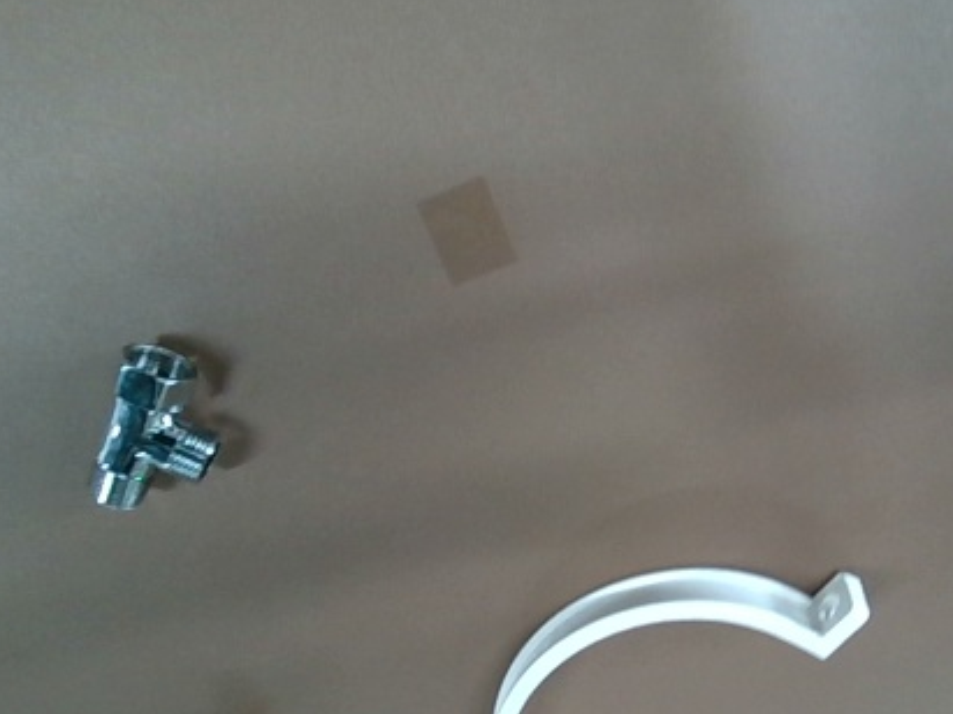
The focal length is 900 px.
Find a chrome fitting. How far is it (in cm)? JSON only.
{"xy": [147, 427], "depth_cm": 30.9}
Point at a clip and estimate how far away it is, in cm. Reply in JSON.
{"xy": [636, 596], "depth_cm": 34.0}
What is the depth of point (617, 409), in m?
0.321
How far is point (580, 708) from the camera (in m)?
0.371
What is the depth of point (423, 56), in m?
0.277
